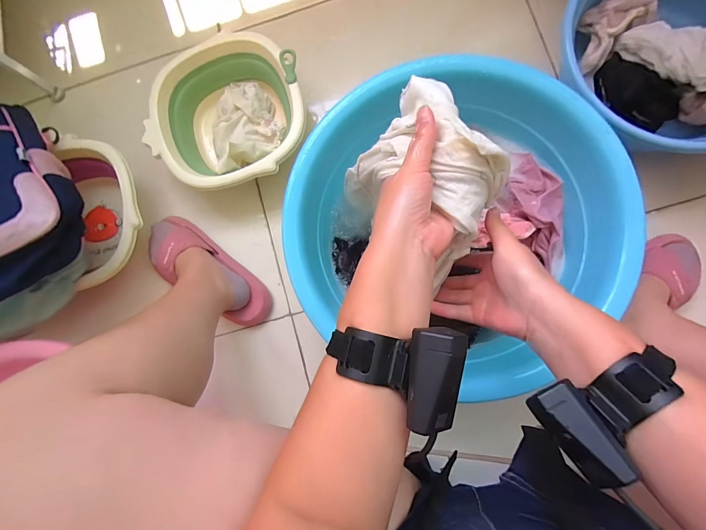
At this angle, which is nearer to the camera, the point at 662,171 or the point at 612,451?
the point at 612,451

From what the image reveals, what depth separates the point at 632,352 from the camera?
0.247 m

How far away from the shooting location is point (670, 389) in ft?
0.746

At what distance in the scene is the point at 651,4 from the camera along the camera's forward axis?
519 mm

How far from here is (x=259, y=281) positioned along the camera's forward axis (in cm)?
61.4

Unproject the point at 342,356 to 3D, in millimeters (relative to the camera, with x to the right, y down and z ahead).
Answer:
(-8, 69, 251)

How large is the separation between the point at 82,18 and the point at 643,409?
1092 mm

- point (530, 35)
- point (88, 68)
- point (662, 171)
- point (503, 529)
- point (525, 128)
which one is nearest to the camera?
point (503, 529)

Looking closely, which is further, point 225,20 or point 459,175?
point 225,20

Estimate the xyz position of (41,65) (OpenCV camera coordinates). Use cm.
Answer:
(-63.2, -40.5, 67.9)

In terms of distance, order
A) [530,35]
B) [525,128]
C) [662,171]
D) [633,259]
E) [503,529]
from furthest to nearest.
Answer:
[530,35], [662,171], [525,128], [633,259], [503,529]

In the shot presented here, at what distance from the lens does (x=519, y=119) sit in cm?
48.3

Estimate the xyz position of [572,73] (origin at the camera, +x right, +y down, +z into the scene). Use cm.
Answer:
(32.5, -28.4, 49.6)

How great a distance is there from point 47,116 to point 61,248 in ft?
1.275

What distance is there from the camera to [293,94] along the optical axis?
0.570m

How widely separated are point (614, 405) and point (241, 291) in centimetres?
51.6

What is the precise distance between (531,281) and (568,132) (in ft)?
0.928

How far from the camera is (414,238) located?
10.50 inches

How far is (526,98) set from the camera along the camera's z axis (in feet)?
1.504

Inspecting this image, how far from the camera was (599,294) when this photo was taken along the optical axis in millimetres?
425

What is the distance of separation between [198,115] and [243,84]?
0.105 m

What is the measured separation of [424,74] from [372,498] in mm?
491
